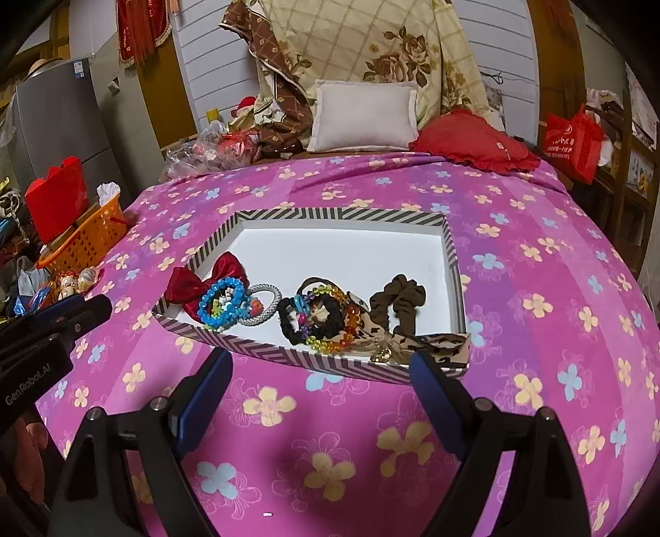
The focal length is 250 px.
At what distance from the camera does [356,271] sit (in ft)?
0.97

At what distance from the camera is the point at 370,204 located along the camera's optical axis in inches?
16.34

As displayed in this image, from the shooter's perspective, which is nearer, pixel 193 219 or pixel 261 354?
pixel 261 354

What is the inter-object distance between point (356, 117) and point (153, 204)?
75.9cm

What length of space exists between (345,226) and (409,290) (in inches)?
6.32

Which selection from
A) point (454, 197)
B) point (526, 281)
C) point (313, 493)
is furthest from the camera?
point (454, 197)

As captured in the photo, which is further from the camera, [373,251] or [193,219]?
[193,219]

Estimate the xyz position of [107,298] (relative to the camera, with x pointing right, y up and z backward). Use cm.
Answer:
(-14.5, -1.1, -12.8)

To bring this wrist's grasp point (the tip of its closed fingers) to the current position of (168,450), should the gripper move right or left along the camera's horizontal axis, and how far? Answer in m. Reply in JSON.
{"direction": "left", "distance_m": 0.043}

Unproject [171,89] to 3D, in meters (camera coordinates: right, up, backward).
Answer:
(-0.798, 1.053, -0.890)

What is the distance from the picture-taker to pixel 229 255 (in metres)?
0.32

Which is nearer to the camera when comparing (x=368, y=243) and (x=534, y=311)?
(x=534, y=311)

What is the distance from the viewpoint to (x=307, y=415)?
0.18m

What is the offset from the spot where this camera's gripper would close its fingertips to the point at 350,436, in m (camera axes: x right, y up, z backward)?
(0.023, -0.080, -0.036)

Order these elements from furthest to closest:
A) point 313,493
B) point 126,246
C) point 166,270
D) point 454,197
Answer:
point 126,246
point 454,197
point 166,270
point 313,493

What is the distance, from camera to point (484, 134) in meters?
0.51

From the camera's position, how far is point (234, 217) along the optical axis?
0.39 m

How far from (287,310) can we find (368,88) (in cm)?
95.6

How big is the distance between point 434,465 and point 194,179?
3.244 ft

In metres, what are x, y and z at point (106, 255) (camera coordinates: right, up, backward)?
(-0.574, 0.073, -0.501)

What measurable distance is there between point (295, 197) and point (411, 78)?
0.80 m

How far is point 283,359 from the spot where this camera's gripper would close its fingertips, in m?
0.09

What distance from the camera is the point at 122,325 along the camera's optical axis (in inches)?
11.62

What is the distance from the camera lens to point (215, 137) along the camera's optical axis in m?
0.89

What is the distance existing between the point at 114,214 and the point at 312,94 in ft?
2.83

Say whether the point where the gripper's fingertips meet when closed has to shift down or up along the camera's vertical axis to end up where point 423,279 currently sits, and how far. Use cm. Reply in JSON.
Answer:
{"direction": "up", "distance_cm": 4.1}

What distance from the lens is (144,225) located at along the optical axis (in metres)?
0.57
